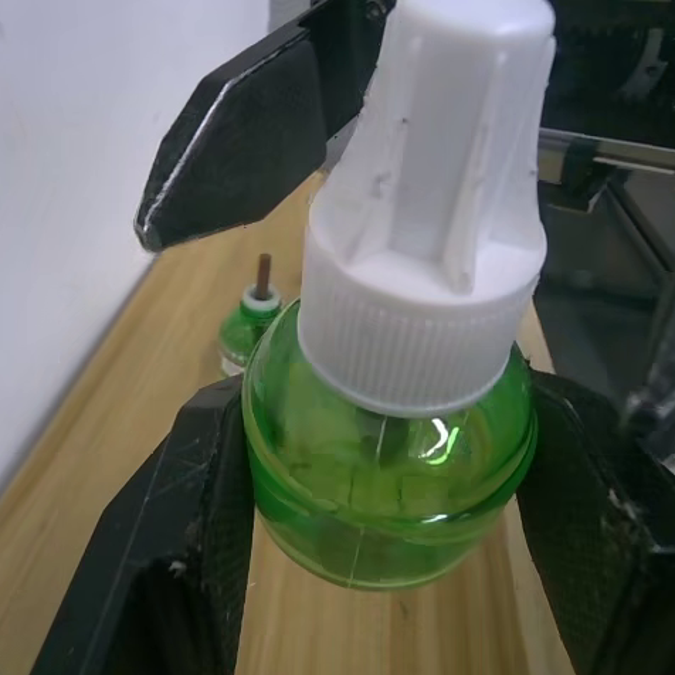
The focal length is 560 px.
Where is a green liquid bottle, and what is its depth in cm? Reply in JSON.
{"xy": [394, 450], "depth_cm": 6.6}
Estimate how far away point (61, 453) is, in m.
0.271
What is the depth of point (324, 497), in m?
0.070
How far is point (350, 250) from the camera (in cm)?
5.7
